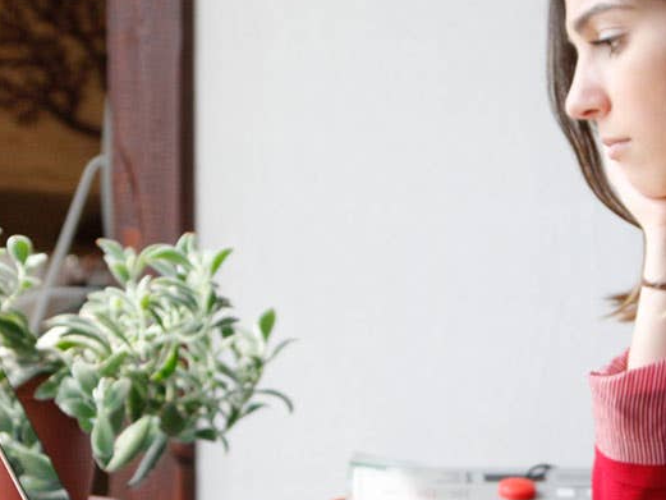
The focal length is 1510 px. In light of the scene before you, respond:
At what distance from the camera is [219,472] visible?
220cm

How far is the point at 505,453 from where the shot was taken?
6.87 feet

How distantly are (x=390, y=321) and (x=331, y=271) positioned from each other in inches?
4.3

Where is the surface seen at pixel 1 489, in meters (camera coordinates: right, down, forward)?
(-0.27, 0.20, 1.28)

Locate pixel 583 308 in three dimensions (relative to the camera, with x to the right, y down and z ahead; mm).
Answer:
(345, 81, 2061)

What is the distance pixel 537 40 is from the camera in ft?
6.81

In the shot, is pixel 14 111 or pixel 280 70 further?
pixel 14 111

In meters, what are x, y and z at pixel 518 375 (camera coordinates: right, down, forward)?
(0.26, 0.17, 2.09)

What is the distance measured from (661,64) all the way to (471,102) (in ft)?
3.37

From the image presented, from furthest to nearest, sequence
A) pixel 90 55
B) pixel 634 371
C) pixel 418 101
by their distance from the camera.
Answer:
pixel 90 55, pixel 418 101, pixel 634 371

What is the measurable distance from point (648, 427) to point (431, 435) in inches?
39.0

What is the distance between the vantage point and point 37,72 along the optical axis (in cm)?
476

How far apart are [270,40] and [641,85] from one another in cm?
113

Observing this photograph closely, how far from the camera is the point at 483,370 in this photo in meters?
2.10

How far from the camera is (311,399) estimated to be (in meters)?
2.16

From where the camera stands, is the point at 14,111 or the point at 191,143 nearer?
the point at 191,143

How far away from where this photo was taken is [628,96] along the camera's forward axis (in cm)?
110

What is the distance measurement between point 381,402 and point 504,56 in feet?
1.68

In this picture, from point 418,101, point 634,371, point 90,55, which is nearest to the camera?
point 634,371

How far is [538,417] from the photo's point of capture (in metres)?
2.08

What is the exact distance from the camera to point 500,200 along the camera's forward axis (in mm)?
2095

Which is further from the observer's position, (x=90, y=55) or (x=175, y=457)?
(x=90, y=55)

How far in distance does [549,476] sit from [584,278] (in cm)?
60
